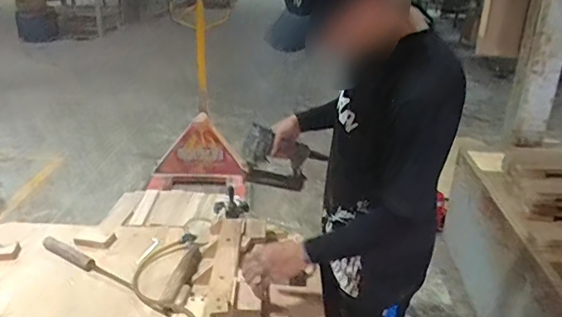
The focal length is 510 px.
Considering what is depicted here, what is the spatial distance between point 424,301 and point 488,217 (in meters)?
0.535

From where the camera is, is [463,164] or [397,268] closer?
[397,268]

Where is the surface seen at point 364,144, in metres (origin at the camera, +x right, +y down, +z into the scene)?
(0.218, -0.036, 1.327)

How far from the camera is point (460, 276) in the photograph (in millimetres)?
2609

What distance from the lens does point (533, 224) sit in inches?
76.82

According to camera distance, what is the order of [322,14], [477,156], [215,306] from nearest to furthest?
[215,306] < [322,14] < [477,156]

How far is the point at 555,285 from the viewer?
1.645 metres

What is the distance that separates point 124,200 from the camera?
8.396 feet

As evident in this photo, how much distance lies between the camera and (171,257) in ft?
4.568

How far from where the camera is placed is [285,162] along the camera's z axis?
5.056 feet

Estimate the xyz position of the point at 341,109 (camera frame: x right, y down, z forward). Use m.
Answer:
(0.152, -0.125, 1.282)

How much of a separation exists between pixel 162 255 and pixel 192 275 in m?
0.132

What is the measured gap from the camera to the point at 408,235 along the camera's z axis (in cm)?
128.2

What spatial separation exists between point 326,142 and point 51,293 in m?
0.820

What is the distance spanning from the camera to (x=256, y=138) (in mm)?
1422

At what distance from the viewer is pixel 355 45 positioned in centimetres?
143.4

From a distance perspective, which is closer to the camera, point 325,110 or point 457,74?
point 457,74

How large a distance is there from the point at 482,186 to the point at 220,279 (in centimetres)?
159.3

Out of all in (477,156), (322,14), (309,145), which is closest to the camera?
(322,14)

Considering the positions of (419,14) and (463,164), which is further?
(463,164)

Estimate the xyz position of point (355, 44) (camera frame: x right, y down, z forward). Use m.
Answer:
(0.209, -0.322, 1.429)

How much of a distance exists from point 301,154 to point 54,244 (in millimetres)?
755

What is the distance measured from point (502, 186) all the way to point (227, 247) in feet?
4.735
